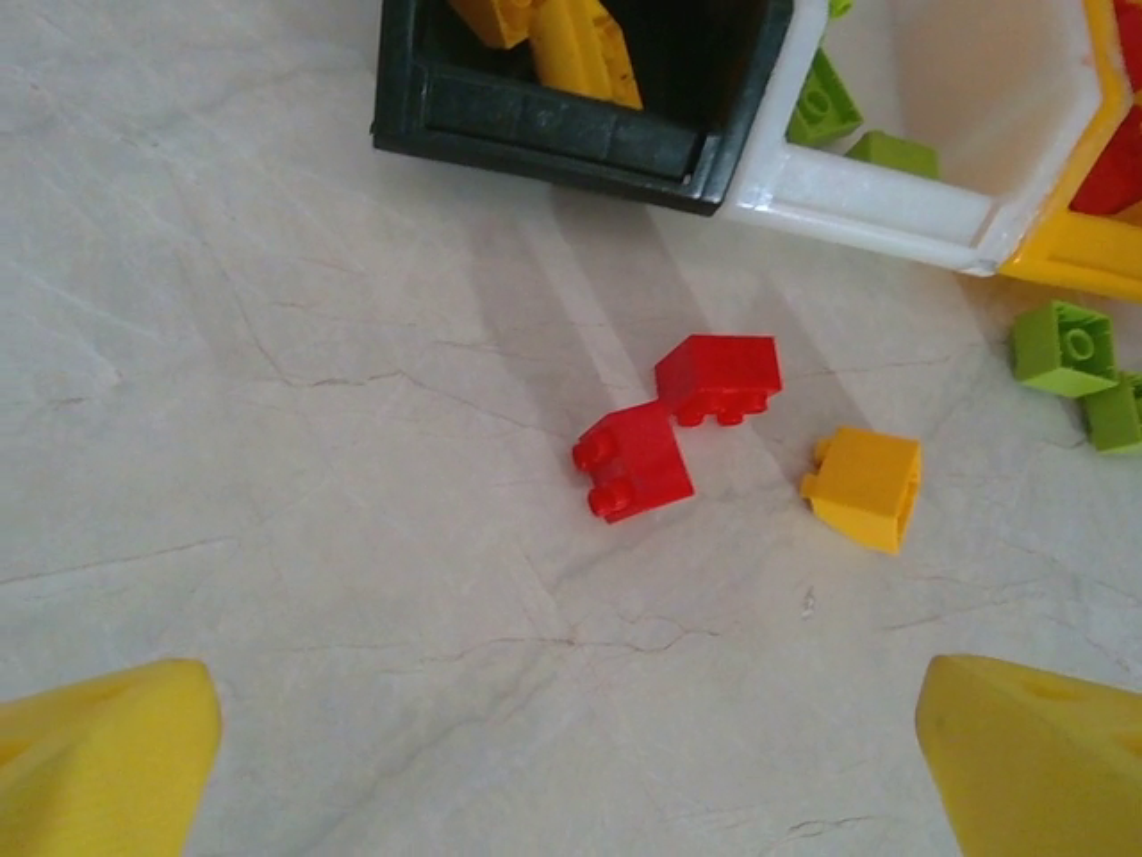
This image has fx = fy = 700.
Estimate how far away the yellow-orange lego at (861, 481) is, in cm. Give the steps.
True span ≈ 3.9 cm
Edges: (845, 535), (876, 432)
Apparent span = √((876 − 845)² + (535 − 432)²) = 108 px
Distance = focal length × true span / apparent span = 700 × 3.9 / 108 = 25.3 cm
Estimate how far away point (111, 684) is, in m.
0.082
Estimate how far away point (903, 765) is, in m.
0.243
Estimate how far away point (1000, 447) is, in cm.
29.2
